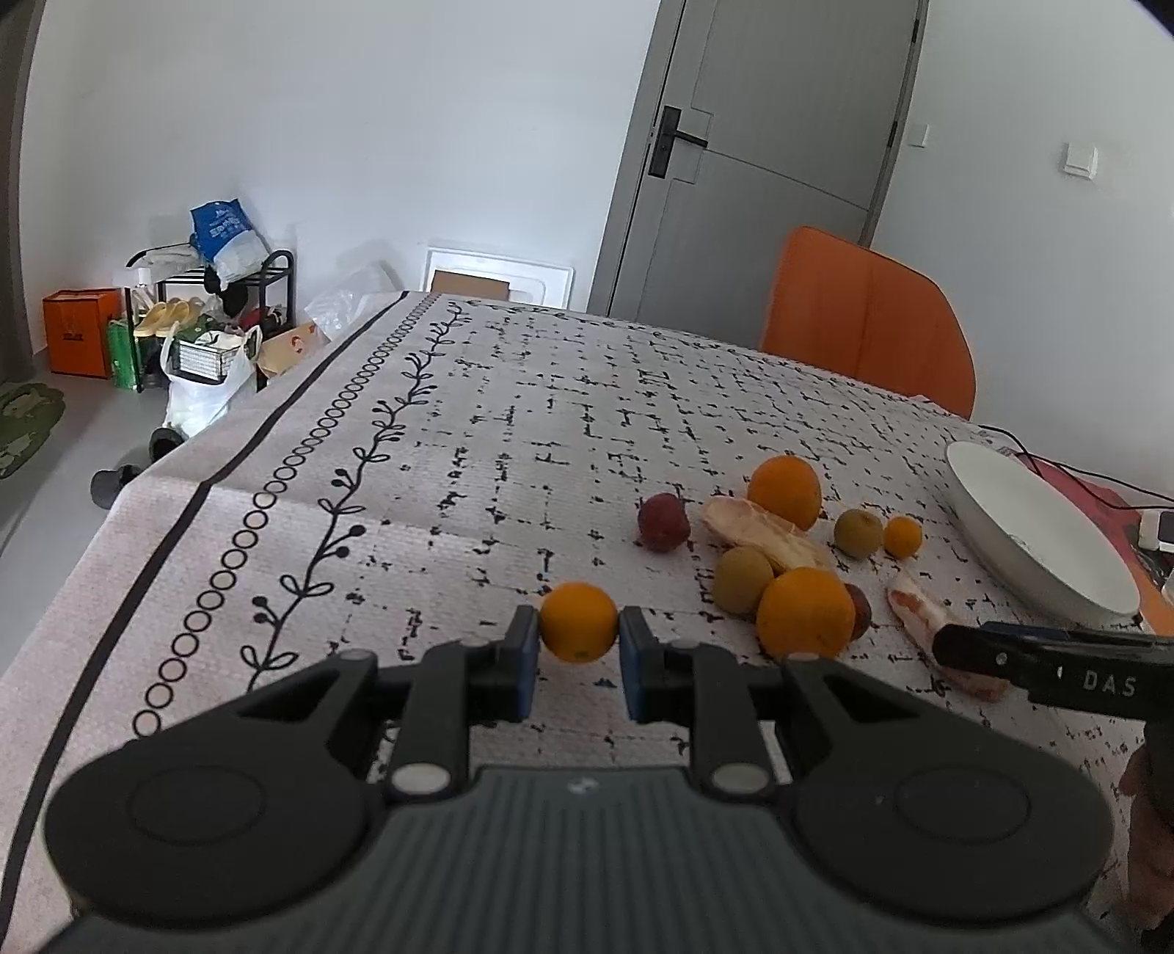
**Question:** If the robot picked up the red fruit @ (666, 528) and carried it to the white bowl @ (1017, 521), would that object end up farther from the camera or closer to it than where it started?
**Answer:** farther

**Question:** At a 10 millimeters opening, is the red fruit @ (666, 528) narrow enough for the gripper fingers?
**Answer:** no

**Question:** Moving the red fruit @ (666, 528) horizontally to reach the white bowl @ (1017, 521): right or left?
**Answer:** right

